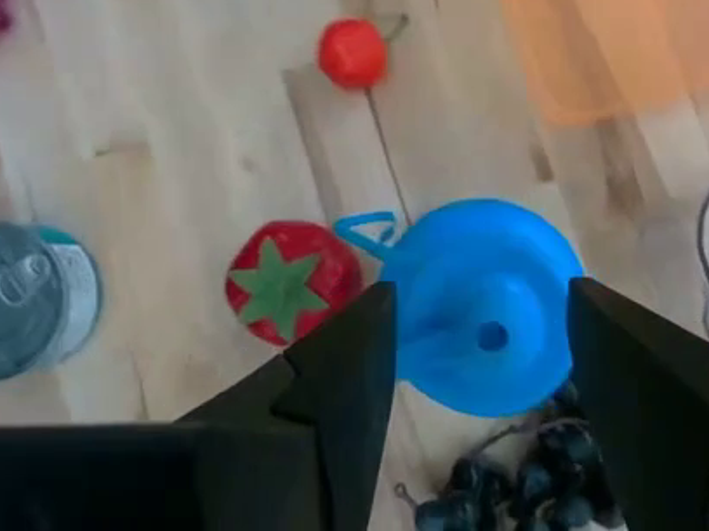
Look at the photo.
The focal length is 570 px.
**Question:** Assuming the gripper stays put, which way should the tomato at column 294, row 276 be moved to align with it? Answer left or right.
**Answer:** Right

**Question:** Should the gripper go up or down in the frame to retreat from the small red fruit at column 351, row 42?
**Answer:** Down

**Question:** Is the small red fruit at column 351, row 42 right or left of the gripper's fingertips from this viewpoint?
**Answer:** Left

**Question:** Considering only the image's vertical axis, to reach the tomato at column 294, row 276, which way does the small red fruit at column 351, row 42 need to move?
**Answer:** Down

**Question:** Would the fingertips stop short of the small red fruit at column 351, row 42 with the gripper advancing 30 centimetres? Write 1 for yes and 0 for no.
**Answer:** 0

